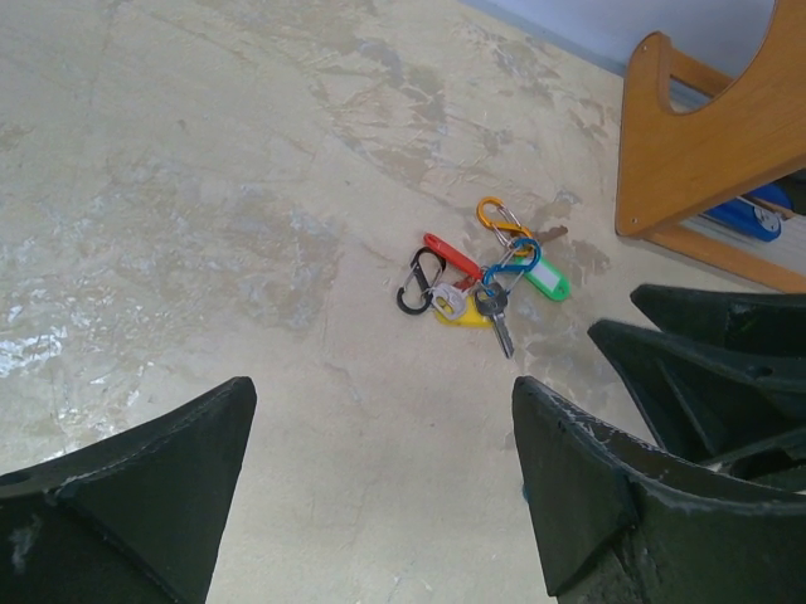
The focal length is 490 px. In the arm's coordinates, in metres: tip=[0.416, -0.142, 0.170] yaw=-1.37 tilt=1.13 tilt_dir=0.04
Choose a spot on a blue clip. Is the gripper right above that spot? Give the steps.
Blue clip: at (522, 242)
Spot straight below the gripper: (309, 415)
Error right in the picture ≈ 0.142 m
Error up in the picture ≈ 0.122 m
Picture right, in the arm's axes = (cos(yaw), sin(yaw)) = (cos(-1.37), sin(-1.37)) = (0.199, -0.980)
Picture up, in the arm's axes = (-sin(yaw), cos(yaw)) = (0.980, 0.199)
Move = error right × picture right + error up × picture up = 0.142 × (0.199, -0.980) + 0.122 × (0.980, 0.199) = (0.148, -0.115) m
New position = tip + move = (0.416, -0.142) + (0.148, -0.115) = (0.564, -0.257) m
Length of the move = √(0.148² + (-0.115)²) = 0.187 m
Lined up (within 0.02 m)? 0.187 ≥ 0.02, so no
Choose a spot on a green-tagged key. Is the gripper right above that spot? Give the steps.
Green-tagged key: at (544, 276)
Spot straight below the gripper: (309, 415)
Error right in the picture ≈ 0.164 m
Error up in the picture ≈ 0.101 m
Picture right, in the arm's axes = (cos(yaw), sin(yaw)) = (cos(-1.37), sin(-1.37)) = (0.199, -0.980)
Picture up, in the arm's axes = (-sin(yaw), cos(yaw)) = (0.980, 0.199)
Move = error right × picture right + error up × picture up = 0.164 × (0.199, -0.980) + 0.101 × (0.980, 0.199) = (0.132, -0.141) m
New position = tip + move = (0.416, -0.142) + (0.132, -0.141) = (0.548, -0.283) m
Length of the move = √(0.132² + (-0.141)²) = 0.193 m
Lined up (within 0.02 m)? 0.193 ≥ 0.02, so no
